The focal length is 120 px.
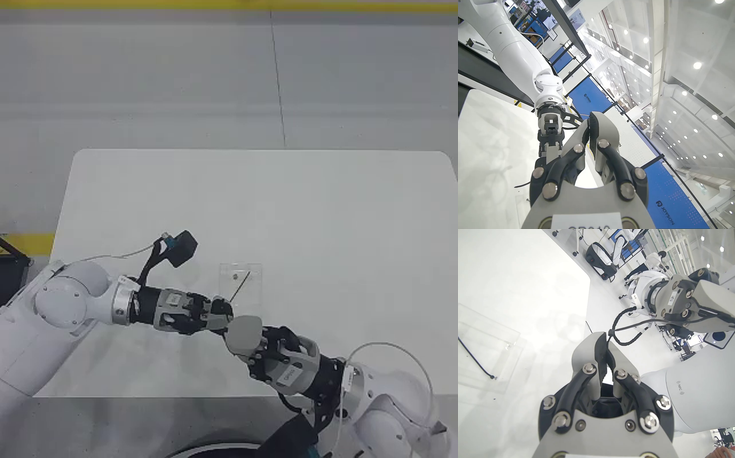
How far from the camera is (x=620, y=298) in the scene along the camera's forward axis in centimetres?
303.9

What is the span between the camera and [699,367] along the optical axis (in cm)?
30.9

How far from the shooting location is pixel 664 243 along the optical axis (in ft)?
14.901

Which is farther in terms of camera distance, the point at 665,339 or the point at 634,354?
the point at 665,339

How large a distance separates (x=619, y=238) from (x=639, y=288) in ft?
8.981

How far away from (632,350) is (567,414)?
2542mm

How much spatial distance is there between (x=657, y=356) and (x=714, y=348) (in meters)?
3.359

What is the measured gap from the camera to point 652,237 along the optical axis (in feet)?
14.647

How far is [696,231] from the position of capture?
371.2cm

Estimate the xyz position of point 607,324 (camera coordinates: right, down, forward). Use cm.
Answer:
(20.3, -34.7, 211.9)

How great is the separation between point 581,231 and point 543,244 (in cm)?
295.6

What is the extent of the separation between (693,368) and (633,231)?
265.5 cm

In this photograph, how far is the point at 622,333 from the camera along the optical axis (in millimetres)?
2409

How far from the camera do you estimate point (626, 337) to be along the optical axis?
2.452 m

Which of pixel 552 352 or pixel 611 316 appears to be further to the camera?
pixel 611 316

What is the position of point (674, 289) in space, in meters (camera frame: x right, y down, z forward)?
(0.108, -0.075, 0.152)

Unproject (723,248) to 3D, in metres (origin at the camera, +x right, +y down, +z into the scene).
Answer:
(4.315, -3.279, 3.194)

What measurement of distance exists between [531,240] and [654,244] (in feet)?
20.585

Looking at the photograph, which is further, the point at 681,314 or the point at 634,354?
the point at 634,354

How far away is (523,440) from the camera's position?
0.185 meters

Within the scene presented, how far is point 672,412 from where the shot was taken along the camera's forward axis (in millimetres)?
63

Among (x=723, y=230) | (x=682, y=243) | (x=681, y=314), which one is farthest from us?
(x=682, y=243)

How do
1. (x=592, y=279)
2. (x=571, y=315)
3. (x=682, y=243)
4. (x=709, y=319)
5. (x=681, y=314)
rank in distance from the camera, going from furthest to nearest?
(x=682, y=243) > (x=592, y=279) > (x=571, y=315) > (x=681, y=314) > (x=709, y=319)
